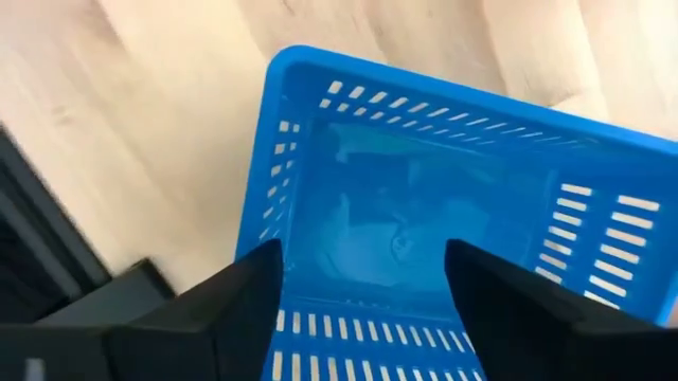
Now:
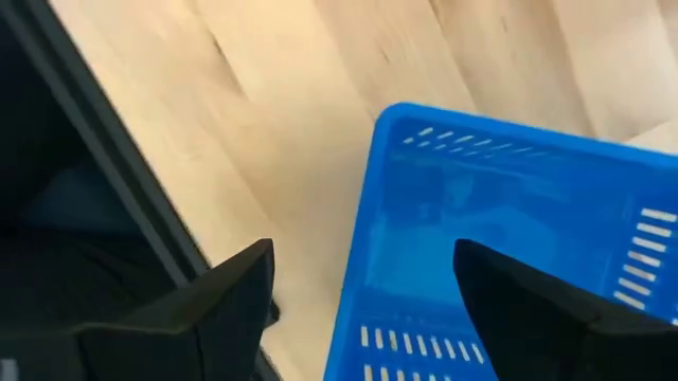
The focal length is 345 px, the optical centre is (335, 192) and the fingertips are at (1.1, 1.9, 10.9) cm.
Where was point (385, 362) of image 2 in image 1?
[298, 347]
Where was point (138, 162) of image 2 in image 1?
out of view
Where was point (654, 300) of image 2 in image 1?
[569, 273]
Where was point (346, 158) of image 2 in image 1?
[249, 124]
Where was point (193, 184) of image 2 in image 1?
[65, 155]
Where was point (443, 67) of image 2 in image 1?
[354, 22]
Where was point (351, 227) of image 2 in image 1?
[242, 197]
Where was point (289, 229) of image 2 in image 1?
[187, 207]
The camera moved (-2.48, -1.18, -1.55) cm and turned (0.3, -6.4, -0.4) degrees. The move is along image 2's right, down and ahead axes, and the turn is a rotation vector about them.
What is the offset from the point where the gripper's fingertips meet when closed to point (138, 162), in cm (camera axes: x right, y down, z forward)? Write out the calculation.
In image 1: out of view, so can't triangulate
Depth ≈ 15.9 cm
Right of the camera = (x - centre x) · depth / focal length = (138 - 335) · 15.9 / 345 = -9.1 cm
Down from the camera = (y - centre y) · depth / focal length = (162 - 192) · 15.9 / 345 = -1.4 cm
Offset = (right, down, depth) - fingertips = (-9.1, -1.4, 15.9) - (1.1, 1.9, 10.9) = (-10.2, -3.3, 5.0) cm
Between the fingers? no
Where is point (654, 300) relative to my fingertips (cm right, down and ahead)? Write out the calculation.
In image 1: (569, 273)
Lens distortion: small
With the camera's turn undone = (569, 273) rotated by (-0.3, 6.4, 0.4) degrees = (630, 284)
Disparity in x = 630 - 654 = -24 px
Pixels from centre = 630 - 335 = 295 px
Depth = (focal length · move right - pixels from centre · move ahead) / disparity = (345 · (-2.48) - 295 · (-1.55)) / (-24) = (-855.6 - (-457.25)) / (-24) = -398.35 / (-24) = 16.6 cm
Right of the camera ≈ 15.5 cm
Down from the camera ≈ 5.2 cm
Offset = (right, down, depth) - fingertips = (15.5, 5.2, 16.6) - (1.1, 1.9, 10.9) = (14.4, 3.3, 5.7) cm
Between the fingers? no
